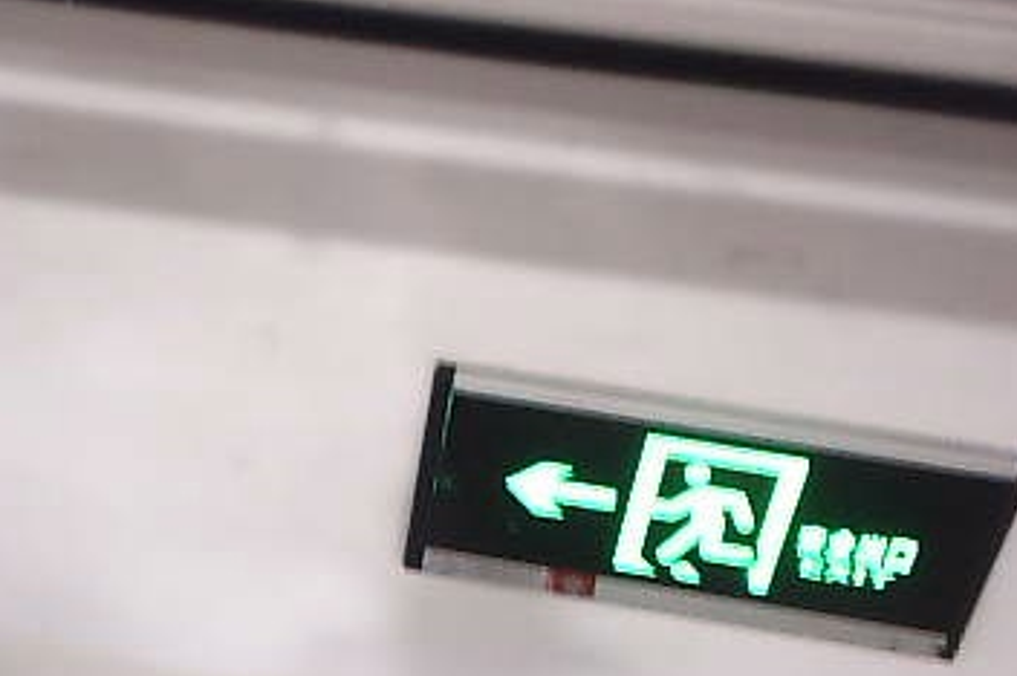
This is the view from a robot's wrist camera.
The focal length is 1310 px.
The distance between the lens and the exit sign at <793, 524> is thirty-three inches.
